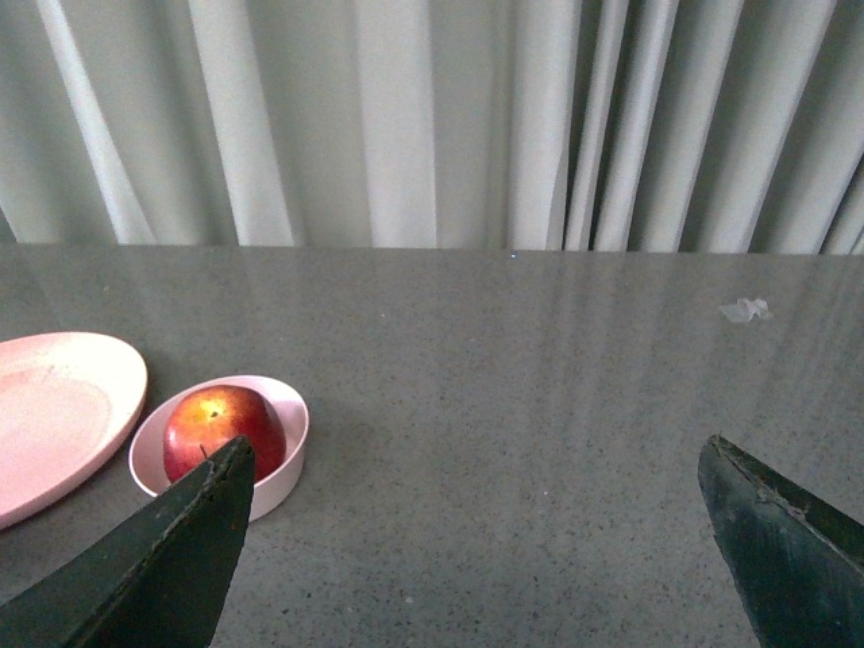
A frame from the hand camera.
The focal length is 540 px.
the bowl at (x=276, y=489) z-depth:
36.3 cm
sideways move to the bowl:
11.4 cm left
required vertical fingertip shift to the bowl, wrist frame:
20.5 cm down
